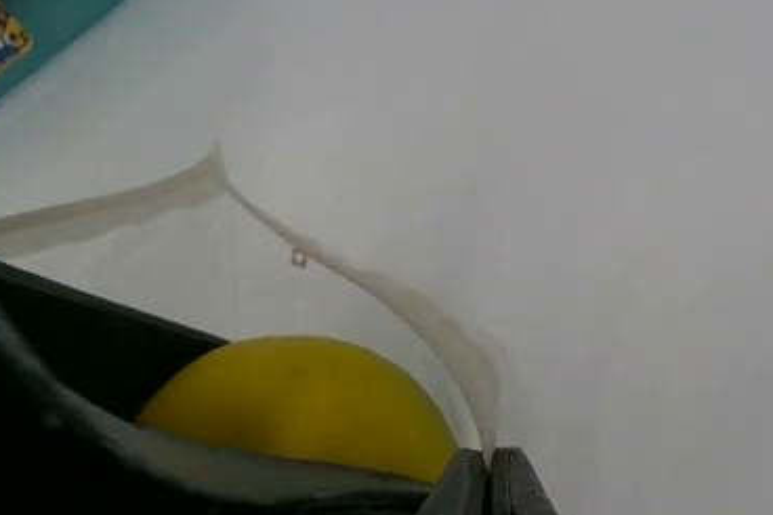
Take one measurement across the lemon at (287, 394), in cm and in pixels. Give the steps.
Actual span ≈ 5.5 cm
Opposite edges: (176, 376), (443, 420)
Span in the image = √((443 − 176)² + (420 − 376)²) = 271 px
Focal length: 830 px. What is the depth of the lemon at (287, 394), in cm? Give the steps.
Depth = focal length × actual span ÷ span in the image = 830 × 5.5 ÷ 271 = 16.8 cm
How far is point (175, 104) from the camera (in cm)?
42.4
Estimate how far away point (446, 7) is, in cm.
42.9
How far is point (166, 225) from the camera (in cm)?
40.0
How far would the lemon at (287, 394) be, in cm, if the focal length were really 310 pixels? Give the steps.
Depth = focal length × actual span ÷ span in the image = 310 × 5.5 ÷ 271 = 6.3 cm
